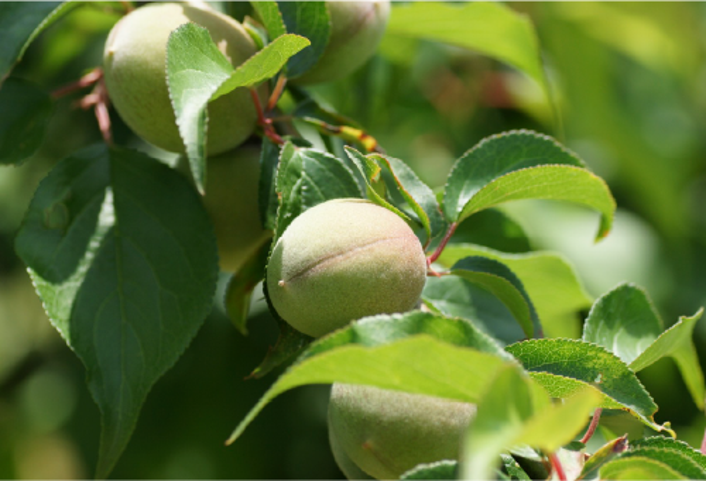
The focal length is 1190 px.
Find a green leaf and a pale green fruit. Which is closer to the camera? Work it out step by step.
Green leaf: at (130, 281), depth ~ 28.2 cm
Pale green fruit: at (345, 265), depth ~ 24.2 cm
Compare the depths: 24.2 < 28.2
Answer: pale green fruit
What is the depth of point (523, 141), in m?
0.29
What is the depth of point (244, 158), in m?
0.30
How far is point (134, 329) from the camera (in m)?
0.28
